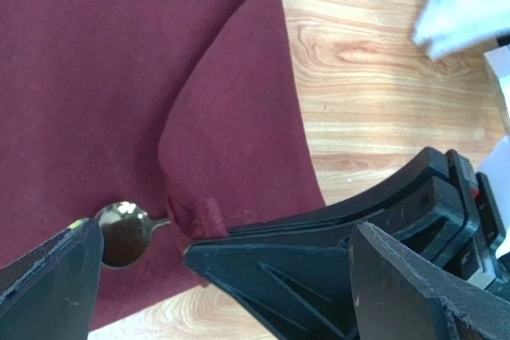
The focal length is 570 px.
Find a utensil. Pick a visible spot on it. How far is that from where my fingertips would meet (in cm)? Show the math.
Where the fingertips would meet: at (224, 236), depth ≈ 14.9 cm
Utensil: at (121, 233), depth ≈ 35.7 cm
Forward = object depth - fingertip depth = 35.7 - 14.9 = 20.8 cm
Right of the fingertips ≈ -6.6 cm
Down from the fingertips ≈ 2.5 cm
Distance = √(forward² + right² + down²) = √(20.8² + (-6.6)² + 2.5²) = 22.0 cm
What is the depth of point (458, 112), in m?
0.563
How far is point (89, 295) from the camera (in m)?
0.137
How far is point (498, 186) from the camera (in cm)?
21.7
